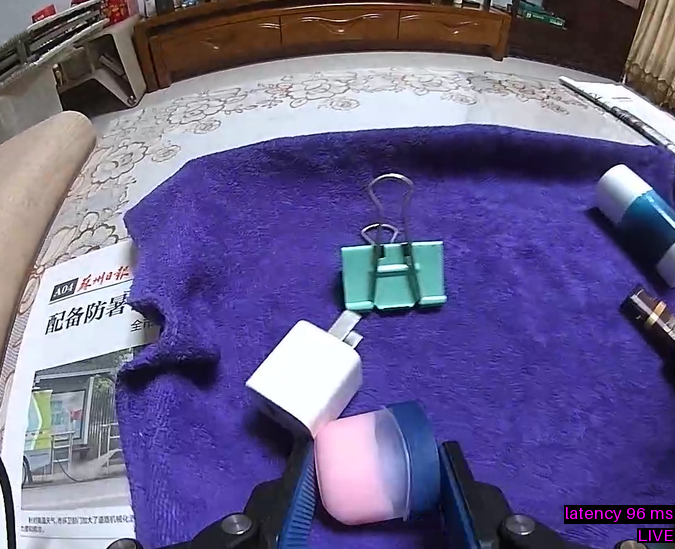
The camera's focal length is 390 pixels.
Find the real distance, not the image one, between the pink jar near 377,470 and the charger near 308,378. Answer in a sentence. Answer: The pink jar near 377,470 and the charger near 308,378 sit about 34 mm from each other.
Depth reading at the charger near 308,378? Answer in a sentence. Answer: From the lens, the charger near 308,378 is about 112 mm away.
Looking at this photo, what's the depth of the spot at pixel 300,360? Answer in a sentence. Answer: The spot at pixel 300,360 appears at a camera distance of 116 mm.
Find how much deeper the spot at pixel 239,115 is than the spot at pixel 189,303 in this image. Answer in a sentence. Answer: The camera's distance to the spot at pixel 239,115 is greater than its distance to the spot at pixel 189,303 by 174 mm.
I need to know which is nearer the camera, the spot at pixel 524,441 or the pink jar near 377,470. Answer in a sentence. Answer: When the spot at pixel 524,441 and the pink jar near 377,470 are compared by distance to the camera, the closer is the pink jar near 377,470.
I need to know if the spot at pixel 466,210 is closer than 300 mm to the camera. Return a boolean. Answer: True
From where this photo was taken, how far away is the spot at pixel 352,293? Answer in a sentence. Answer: The spot at pixel 352,293 lies at roughly 155 mm from the camera.
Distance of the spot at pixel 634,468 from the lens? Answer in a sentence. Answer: Seen from the camera, the spot at pixel 634,468 lies at a depth of 104 mm.
